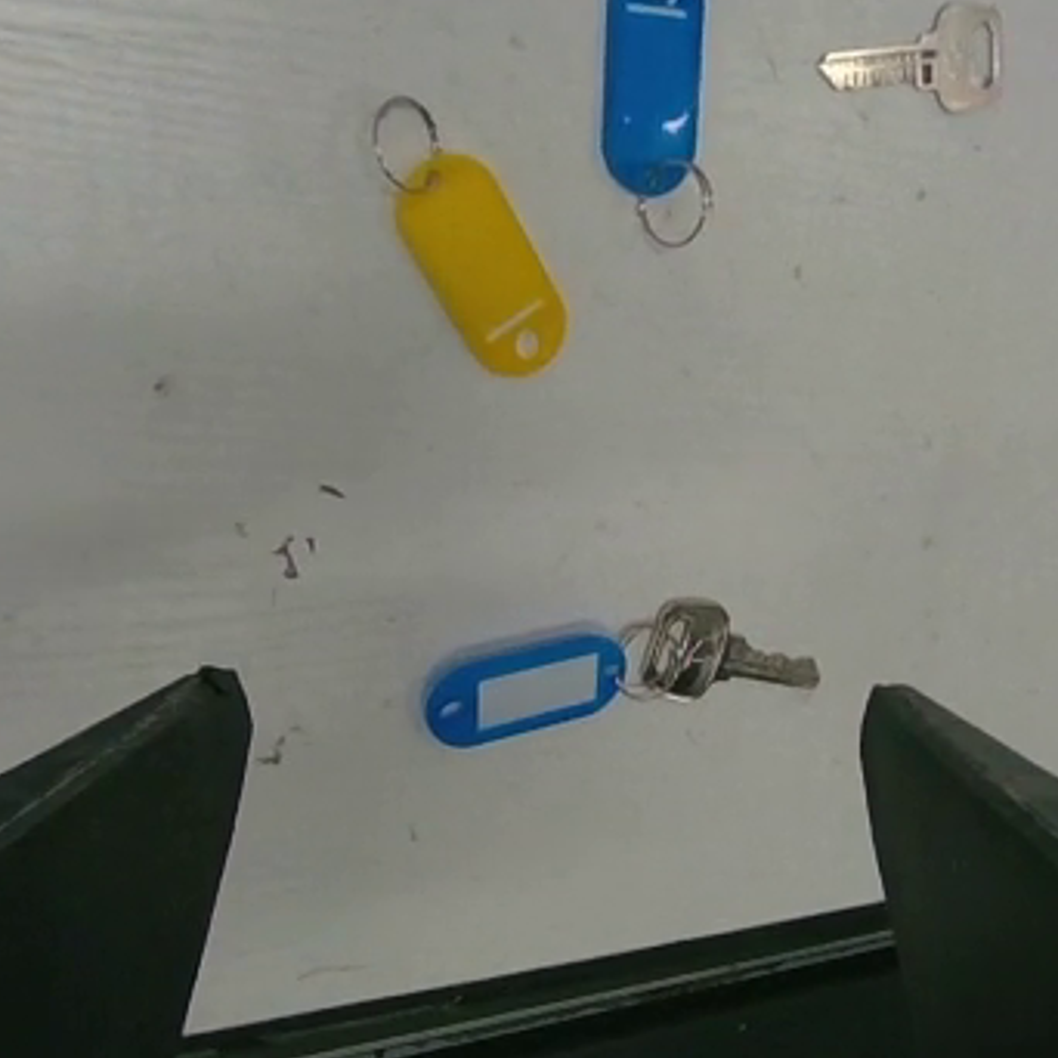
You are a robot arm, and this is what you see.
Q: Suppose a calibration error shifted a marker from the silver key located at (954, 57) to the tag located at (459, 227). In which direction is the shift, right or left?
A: left
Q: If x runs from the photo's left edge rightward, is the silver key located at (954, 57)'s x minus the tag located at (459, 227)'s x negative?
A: no
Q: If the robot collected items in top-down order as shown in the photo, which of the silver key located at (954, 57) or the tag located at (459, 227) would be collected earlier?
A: the silver key
